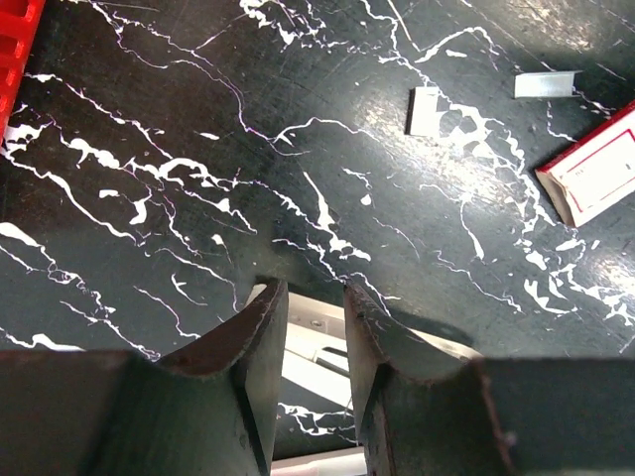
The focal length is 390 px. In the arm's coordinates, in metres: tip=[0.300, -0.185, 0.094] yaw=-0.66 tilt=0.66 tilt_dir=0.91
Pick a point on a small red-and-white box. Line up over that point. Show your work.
Small red-and-white box: at (589, 178)
Going straight down, the gripper lands at: (315, 245)
Error right in the picture ≈ 0.151 m
Error up in the picture ≈ 0.042 m
Picture right, in the arm's axes = (cos(yaw), sin(yaw)) = (cos(-0.66), sin(-0.66)) = (0.790, -0.613)
Picture up, in the arm's axes = (-sin(yaw), cos(yaw)) = (0.613, 0.790)
Move = error right * picture right + error up * picture up = 0.151 * (0.790, -0.613) + 0.042 * (0.613, 0.790) = (0.145, -0.059) m
Goal = tip + move = (0.300, -0.185) + (0.145, -0.059) = (0.445, -0.244) m
Distance to move = sqrt(0.145^2 + (-0.059)^2) = 0.157 m
Already lined up (within 0.02 m)? 0.157 >= 0.02, so no
